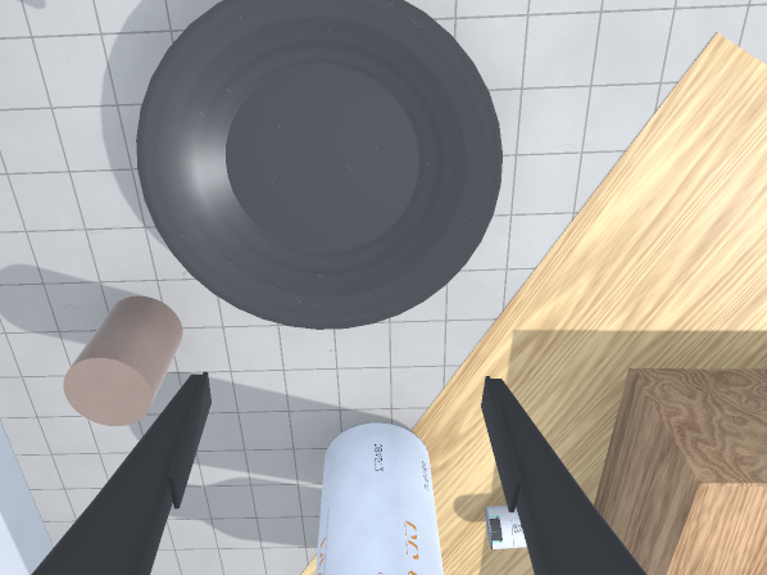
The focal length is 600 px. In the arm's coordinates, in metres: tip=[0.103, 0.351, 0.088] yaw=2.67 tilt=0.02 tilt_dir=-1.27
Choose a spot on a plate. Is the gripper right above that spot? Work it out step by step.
Plate: pixel (320, 153)
Where the gripper would land: (356, 169)
Offset right in the picture ≈ -0.018 m
Offset up in the picture ≈ 0.008 m
Picture right, in the arm's axes = (cos(yaw), sin(yaw)) = (cos(2.67), sin(2.67)) = (-0.891, 0.454)
Picture up, in the arm's axes = (-sin(yaw), cos(yaw)) = (-0.454, -0.891)
Move = offset right × picture right + offset up × picture up = -0.018 × (-0.891, 0.454) + 0.008 × (-0.454, -0.891) = (0.012, -0.015) m
New position = tip + move = (0.103, 0.351) + (0.012, -0.015) = (0.115, 0.336) m
Distance to move = √(0.012² + (-0.015)²) = 0.019 m
Lined up (within 0.02 m)? 0.019 < 0.02, so yes
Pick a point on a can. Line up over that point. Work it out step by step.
Can: pixel (377, 505)
Where the gripper would land: (356, 169)
Offset right in the picture ≈ 0.016 m
Offset up in the picture ≈ -0.159 m
Picture right, in the arm's axes = (cos(yaw), sin(yaw)) = (cos(2.67), sin(2.67)) = (-0.891, 0.454)
Picture up, in the arm's axes = (-sin(yaw), cos(yaw)) = (-0.454, -0.891)
Move = offset right × picture right + offset up × picture up = 0.016 × (-0.891, 0.454) + (-0.159) × (-0.454, -0.891) = (0.058, 0.149) m
New position = tip + move = (0.103, 0.351) + (0.058, 0.149) = (0.161, 0.500) m
Distance to move = √(0.058² + 0.149²) = 0.160 m
Already lined up (within 0.02 m)? 0.160 ≥ 0.02, so no
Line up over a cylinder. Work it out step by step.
Cylinder: pixel (125, 362)
Where the gripper would land: (356, 169)
Offset right in the picture ≈ -0.106 m
Offset up in the picture ≈ -0.080 m
Picture right, in the arm's axes = (cos(yaw), sin(yaw)) = (cos(2.67), sin(2.67)) = (-0.891, 0.454)
Picture up, in the arm's axes = (-sin(yaw), cos(yaw)) = (-0.454, -0.891)
Move = offset right × picture right + offset up × picture up = -0.106 × (-0.891, 0.454) + (-0.080) × (-0.454, -0.891) = (0.131, 0.023) m
New position = tip + move = (0.103, 0.351) + (0.131, 0.023) = (0.234, 0.374) m
Distance to move = √(0.131² + 0.023²) = 0.133 m
Already lined up (within 0.02 m)? 0.133 ≥ 0.02, so no
